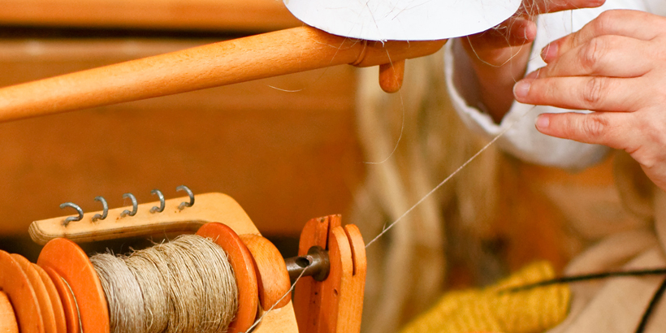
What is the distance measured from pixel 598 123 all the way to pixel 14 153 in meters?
1.07

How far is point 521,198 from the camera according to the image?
1951 millimetres

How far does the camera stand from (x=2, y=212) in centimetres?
176

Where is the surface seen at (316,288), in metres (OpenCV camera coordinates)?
(-0.01, 0.09, 0.92)

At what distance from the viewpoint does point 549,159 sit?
1260 millimetres

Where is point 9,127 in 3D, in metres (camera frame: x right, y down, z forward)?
(-0.47, -0.06, 1.72)

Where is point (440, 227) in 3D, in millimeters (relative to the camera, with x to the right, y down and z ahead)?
(177, 101, 1963)

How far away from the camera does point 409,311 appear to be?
2.01m

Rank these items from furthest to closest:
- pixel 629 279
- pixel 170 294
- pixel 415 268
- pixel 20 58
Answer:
1. pixel 415 268
2. pixel 20 58
3. pixel 629 279
4. pixel 170 294

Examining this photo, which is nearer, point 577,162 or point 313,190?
point 577,162

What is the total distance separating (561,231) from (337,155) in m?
0.36

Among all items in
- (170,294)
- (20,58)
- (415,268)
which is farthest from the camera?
(415,268)

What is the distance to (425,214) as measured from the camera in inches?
76.2

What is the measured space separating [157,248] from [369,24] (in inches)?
8.6

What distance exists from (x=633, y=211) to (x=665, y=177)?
15.4 inches

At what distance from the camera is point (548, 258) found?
70.8 inches

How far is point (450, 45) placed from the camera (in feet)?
3.85

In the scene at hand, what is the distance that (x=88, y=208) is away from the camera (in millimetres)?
1739

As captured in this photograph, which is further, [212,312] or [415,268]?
[415,268]

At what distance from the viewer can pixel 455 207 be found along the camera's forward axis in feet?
6.50

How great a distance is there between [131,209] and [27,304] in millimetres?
136

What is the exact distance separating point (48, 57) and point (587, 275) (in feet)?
2.67

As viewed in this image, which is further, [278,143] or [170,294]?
[278,143]
